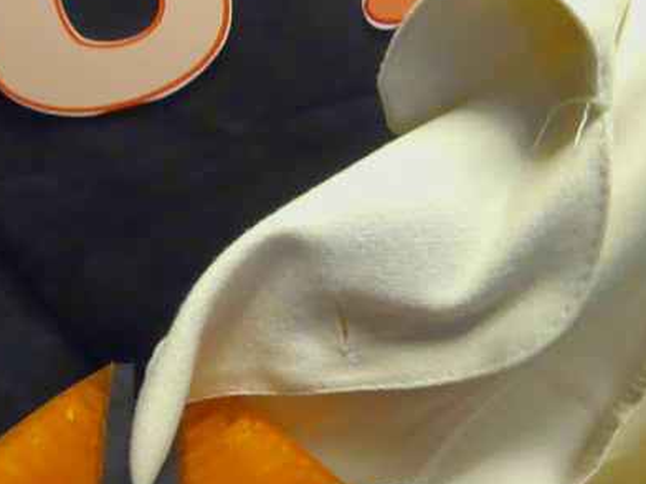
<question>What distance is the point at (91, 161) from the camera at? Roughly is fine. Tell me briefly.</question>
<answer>Its depth is about 50 centimeters.</answer>
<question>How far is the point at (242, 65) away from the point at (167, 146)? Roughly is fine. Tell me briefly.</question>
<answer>They're about 12 centimeters apart.</answer>
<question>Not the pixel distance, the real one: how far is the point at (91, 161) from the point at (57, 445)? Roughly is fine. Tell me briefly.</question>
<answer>Roughly 47 centimeters.</answer>
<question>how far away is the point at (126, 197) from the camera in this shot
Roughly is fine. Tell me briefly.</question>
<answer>About 53 centimeters.</answer>
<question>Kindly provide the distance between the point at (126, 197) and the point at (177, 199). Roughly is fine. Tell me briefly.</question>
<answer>My estimate is 6 centimeters.</answer>
